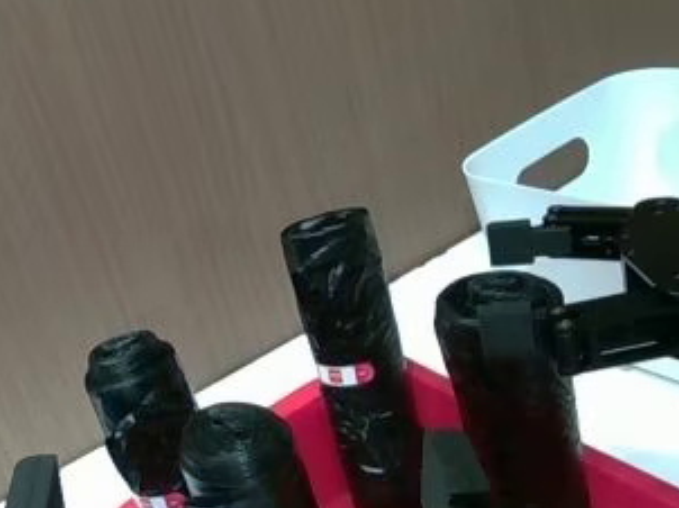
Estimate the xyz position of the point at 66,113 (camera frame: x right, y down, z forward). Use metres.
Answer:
(-0.171, -0.088, 0.536)

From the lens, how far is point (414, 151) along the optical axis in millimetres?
705

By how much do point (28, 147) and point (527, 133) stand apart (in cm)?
33.1

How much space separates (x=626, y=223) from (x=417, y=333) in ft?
0.955

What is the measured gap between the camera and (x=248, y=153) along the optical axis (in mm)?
620

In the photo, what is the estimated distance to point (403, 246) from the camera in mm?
723

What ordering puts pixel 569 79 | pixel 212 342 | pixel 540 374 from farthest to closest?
pixel 569 79 > pixel 212 342 > pixel 540 374

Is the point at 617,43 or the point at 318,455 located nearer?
the point at 318,455

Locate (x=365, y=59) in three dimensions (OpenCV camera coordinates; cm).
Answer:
(1.8, -14.4, 65.6)

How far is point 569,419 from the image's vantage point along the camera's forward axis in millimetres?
368

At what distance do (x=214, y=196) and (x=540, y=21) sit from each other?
32.2cm

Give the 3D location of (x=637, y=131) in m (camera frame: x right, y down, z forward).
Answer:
(0.216, -0.092, 0.682)

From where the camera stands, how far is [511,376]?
34.6cm

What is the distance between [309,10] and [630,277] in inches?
14.02

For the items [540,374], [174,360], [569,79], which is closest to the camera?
[540,374]

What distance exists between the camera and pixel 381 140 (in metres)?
0.684

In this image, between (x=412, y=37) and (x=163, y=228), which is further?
(x=412, y=37)

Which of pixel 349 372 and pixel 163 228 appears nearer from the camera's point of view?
pixel 349 372

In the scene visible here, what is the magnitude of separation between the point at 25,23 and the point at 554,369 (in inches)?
14.12

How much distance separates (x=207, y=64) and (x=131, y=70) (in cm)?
5.5

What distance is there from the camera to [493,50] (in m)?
0.725

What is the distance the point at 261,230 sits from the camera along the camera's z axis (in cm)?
64.2

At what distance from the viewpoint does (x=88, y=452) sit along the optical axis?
60.5 cm
